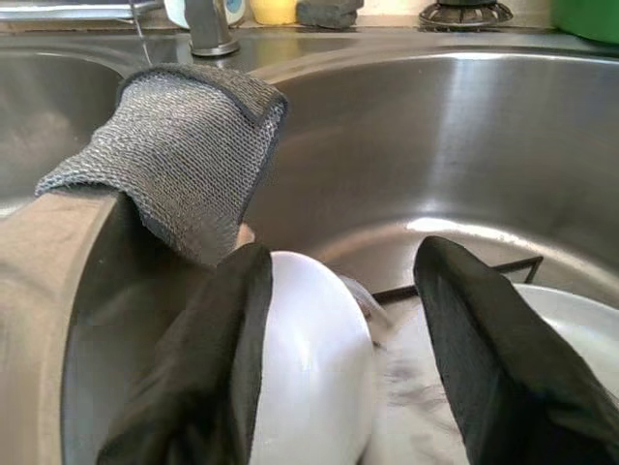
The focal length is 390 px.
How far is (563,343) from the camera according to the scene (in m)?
0.06

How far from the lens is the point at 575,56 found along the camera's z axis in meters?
0.28

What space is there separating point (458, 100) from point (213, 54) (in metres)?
0.20

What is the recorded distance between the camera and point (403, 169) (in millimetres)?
338

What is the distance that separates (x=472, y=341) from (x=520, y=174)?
0.31 meters

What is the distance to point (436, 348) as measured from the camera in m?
0.09

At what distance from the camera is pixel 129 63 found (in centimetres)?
31.0

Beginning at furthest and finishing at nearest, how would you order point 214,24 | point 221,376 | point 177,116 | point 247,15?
1. point 247,15
2. point 214,24
3. point 177,116
4. point 221,376

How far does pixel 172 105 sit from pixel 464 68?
0.784ft

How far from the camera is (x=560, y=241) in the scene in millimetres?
343

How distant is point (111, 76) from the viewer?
30.3cm

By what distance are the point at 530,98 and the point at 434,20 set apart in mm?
112

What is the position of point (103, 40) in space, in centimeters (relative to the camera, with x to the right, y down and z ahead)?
(-18.7, -16.8, 35.1)

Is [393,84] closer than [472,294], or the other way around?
[472,294]

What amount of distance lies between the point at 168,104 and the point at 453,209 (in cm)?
28.1

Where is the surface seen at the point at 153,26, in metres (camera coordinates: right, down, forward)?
(-0.148, -0.188, 0.366)

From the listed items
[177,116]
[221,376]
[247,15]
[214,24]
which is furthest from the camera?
[247,15]

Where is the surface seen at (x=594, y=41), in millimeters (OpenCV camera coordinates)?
(205, -134, 284)

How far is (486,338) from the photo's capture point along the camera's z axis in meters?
0.06

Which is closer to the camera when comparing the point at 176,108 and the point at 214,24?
the point at 176,108

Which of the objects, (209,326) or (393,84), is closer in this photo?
(209,326)

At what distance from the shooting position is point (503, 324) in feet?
0.21

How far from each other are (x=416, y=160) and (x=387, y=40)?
105 millimetres
